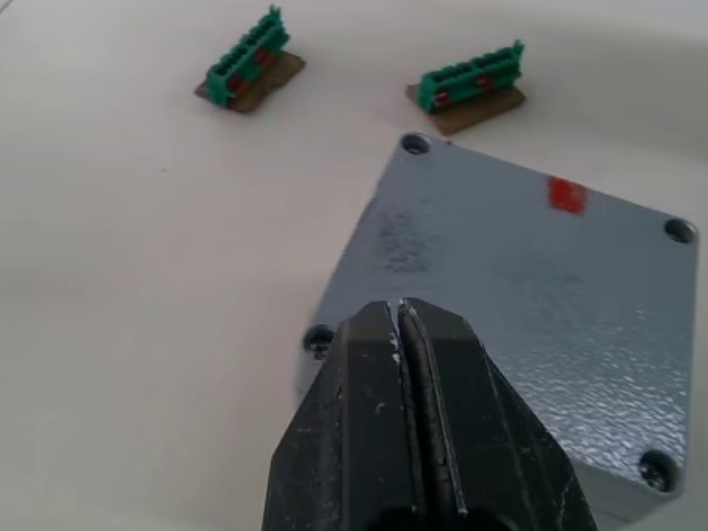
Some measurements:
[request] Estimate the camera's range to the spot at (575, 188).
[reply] 15.2 cm
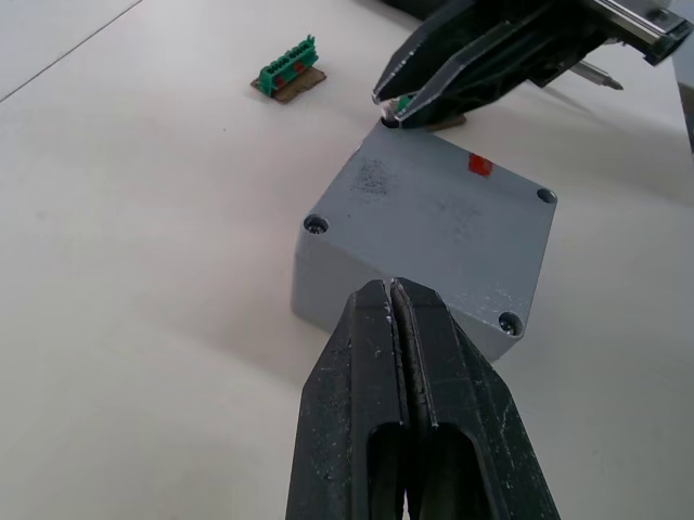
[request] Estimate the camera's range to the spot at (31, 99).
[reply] 20.8 cm
